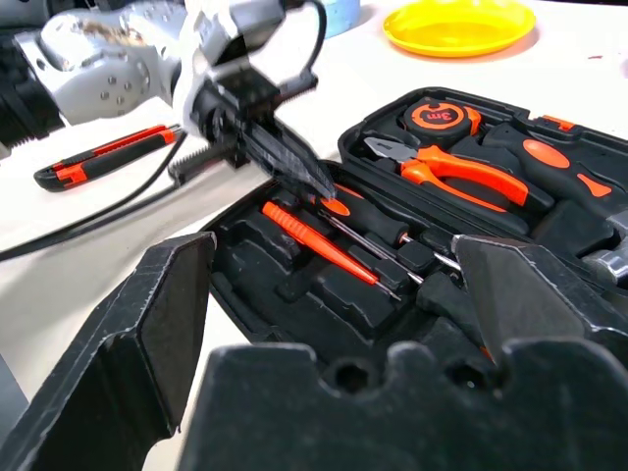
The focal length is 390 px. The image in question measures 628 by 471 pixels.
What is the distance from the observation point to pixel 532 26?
44.8 centimetres

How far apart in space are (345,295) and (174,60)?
0.18m

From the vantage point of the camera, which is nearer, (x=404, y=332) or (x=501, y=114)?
(x=404, y=332)

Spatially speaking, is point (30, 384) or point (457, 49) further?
point (457, 49)

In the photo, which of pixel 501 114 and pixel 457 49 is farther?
pixel 457 49

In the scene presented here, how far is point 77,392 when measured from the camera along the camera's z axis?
5.2 cm

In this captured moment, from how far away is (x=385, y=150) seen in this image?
1.004ft

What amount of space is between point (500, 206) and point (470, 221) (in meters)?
0.03

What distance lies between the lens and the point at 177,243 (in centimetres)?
8.3

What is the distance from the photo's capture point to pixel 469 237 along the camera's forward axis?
95 millimetres

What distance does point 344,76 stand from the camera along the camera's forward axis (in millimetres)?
454

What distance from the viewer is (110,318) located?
2.36 inches

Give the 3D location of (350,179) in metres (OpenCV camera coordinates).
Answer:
(0.031, -0.041, 0.289)

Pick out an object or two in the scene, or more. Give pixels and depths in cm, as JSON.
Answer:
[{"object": "utility knife", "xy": [105, 158], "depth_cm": 37.4}, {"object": "slim orange tester screwdriver", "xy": [317, 242], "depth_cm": 25.2}]

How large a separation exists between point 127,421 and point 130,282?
0.073 ft

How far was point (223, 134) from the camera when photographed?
0.27m

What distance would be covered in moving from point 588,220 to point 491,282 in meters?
0.19

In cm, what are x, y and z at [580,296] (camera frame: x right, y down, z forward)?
(4.4, 1.0, 6.3)
